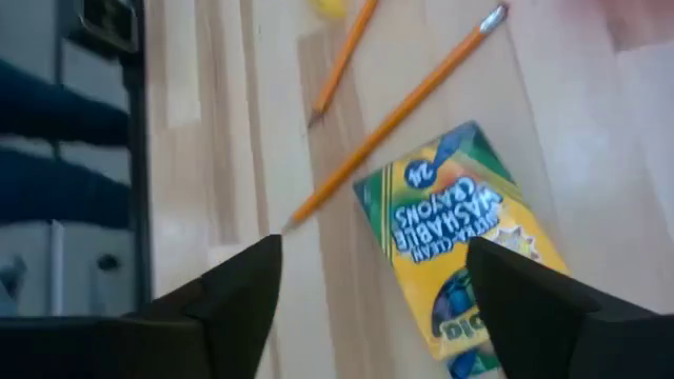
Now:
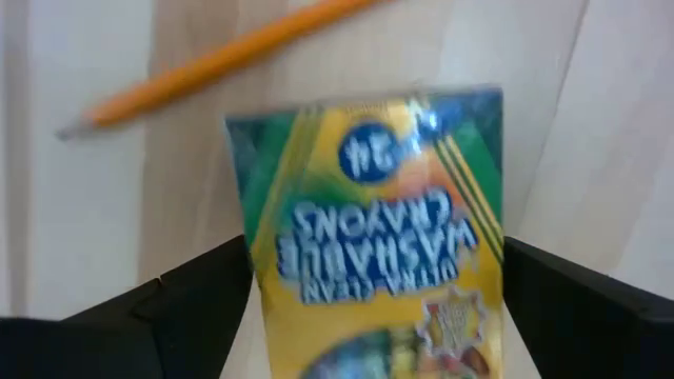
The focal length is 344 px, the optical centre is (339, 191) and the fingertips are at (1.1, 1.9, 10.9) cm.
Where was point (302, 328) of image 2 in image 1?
[421, 279]
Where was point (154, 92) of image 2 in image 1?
[317, 195]
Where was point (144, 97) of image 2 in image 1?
[314, 199]
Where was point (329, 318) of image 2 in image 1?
[433, 268]
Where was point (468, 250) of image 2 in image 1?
[497, 204]
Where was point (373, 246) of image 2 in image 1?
[441, 218]
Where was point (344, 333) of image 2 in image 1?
[446, 275]
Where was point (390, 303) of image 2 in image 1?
[463, 248]
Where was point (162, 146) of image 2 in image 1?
[327, 224]
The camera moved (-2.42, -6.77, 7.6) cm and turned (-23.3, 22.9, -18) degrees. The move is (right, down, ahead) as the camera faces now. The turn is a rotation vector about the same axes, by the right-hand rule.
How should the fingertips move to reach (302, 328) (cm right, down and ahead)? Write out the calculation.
In image 1: (421, 279)
Lens distortion: small
With the camera's turn undone = (421, 279) rotated by (23.3, -22.9, 18) degrees = (273, 136)
Disparity in y = 136 - 328 = -192 px
Pixels from centre = 136 - 191 = -55 px
Depth = (focal length * move down - pixels from centre * move ahead) / disparity = (344 * (-6.77) - (-55) * 7.6) / (-192) = (-2328.88 - (-418)) / (-192) = -1910.88 / (-192) = 10.0 cm
Right of the camera = (x - centre x) * depth / focal length = (302 - 339) * 10.0 / 344 = -1.1 cm
Down from the camera = (y - centre y) * depth / focal length = (328 - 191) * 10.0 / 344 = 4.0 cm
From the fingertips = (right, down, depth) - fingertips = (-1.1, 4.0, 10.0) - (1.1, 1.9, 10.9) = (-2.2, 2.1, -0.9) cm
Between the fingers? maybe
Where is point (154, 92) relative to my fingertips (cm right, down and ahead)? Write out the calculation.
In image 1: (317, 195)
Lens distortion: small
With the camera's turn undone = (317, 195) rotated by (23.3, -22.9, 18) degrees = (183, 5)
Disparity in y = 5 - 92 = -87 px
Pixels from centre = 5 - 191 = -186 px
Depth = (focal length * move down - pixels from centre * move ahead) / disparity = (344 * (-6.77) - (-186) * 7.6) / (-87) = (-2328.88 - (-1413.6)) / (-87) = -915.28 / (-87) = 10.5 cm
Right of the camera = (x - centre x) * depth / focal length = (154 - 339) * 10.5 / 344 = -5.6 cm
Down from the camera = (y - centre y) * depth / focal length = (92 - 191) * 10.5 / 344 = -3.0 cm
From the fingertips = (right, down, depth) - fingertips = (-5.6, -3.0, 10.5) - (1.1, 1.9, 10.9) = (-6.7, -4.9, -0.4) cm
Between the fingers? no
